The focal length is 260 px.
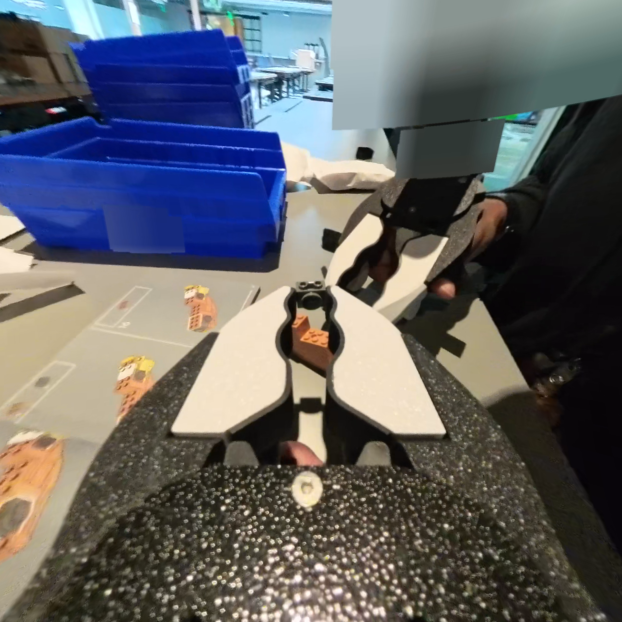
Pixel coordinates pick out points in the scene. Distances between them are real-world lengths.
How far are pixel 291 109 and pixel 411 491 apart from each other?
2.04m

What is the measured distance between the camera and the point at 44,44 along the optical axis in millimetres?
1648

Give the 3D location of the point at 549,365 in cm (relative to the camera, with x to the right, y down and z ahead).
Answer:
(21.7, 4.9, 23.8)

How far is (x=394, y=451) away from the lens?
6.2 centimetres

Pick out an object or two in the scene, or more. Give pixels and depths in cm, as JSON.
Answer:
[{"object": "small dark grey brick", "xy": [310, 292], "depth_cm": 13.7}]

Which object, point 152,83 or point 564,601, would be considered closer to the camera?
point 564,601

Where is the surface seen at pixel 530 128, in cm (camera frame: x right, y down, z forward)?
(252.6, -210.8, 300.8)

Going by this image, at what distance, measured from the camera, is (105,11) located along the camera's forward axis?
14.790 ft

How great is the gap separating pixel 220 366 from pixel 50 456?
120 mm

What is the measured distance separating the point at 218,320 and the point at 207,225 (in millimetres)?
117

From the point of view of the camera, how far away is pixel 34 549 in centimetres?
10.0

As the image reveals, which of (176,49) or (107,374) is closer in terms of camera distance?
(107,374)

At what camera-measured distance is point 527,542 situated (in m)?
0.05

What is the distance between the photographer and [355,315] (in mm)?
104

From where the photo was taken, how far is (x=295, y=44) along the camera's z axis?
489.7 cm

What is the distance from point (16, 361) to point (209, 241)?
19.2 centimetres

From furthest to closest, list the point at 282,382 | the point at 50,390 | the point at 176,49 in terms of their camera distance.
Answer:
the point at 176,49, the point at 50,390, the point at 282,382

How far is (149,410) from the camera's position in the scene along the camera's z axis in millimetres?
67
